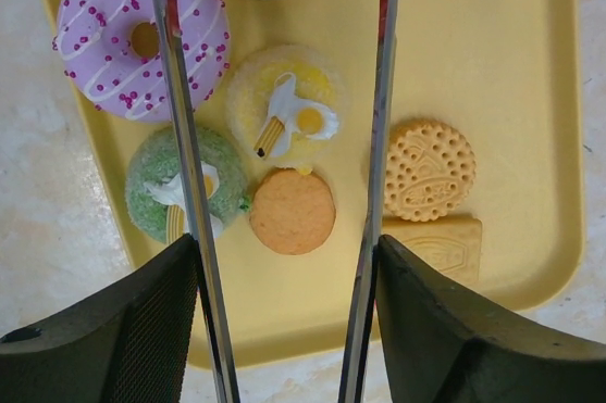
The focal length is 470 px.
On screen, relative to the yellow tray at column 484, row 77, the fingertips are lower.
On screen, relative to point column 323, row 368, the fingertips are higher.
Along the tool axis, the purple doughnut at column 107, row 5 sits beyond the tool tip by 0.083 m.
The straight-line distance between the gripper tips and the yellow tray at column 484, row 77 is 0.134 m.
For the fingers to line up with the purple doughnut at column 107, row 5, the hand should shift 0.067 m left.
